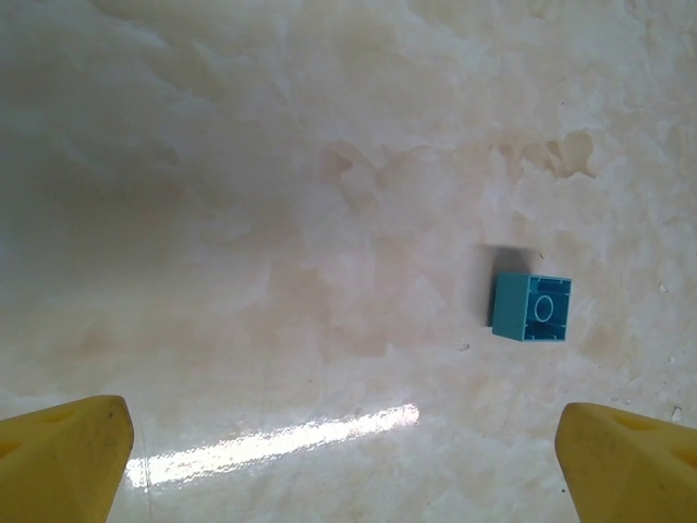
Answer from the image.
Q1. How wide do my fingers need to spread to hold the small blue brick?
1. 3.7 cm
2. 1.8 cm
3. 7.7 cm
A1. 1.

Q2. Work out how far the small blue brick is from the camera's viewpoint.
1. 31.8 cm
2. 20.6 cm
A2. 2.

